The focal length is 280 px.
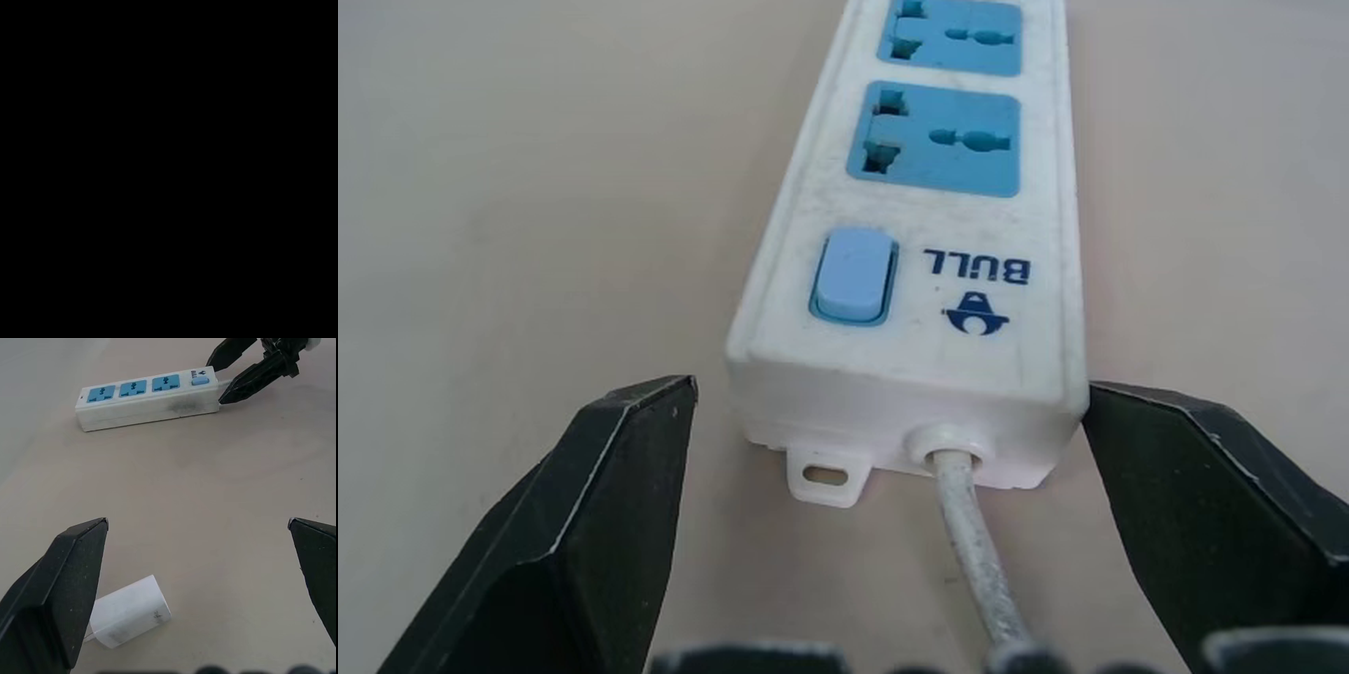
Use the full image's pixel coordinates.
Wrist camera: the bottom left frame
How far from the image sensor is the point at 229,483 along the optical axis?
26.5 centimetres

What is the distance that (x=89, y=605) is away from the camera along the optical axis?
0.082 metres

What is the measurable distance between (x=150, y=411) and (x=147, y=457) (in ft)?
0.210

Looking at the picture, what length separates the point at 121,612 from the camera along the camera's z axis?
16.7 cm

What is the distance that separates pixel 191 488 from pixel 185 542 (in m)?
0.061

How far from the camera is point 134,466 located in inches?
11.99

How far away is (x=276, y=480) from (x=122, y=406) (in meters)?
0.195

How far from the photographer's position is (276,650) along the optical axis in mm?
172

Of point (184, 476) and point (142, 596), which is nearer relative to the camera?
point (142, 596)

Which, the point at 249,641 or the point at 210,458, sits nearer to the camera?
the point at 249,641

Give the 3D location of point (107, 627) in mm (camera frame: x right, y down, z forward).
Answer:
(-36, 72, 163)

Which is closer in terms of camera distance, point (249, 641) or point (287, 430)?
point (249, 641)

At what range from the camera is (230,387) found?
0.964ft

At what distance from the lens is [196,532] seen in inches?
9.29

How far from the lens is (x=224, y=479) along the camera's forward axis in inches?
10.61

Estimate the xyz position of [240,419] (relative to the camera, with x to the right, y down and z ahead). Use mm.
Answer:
(86, -101, 322)

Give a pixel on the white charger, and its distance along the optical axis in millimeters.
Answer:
(128, 611), 167 millimeters

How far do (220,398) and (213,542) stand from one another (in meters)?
0.168
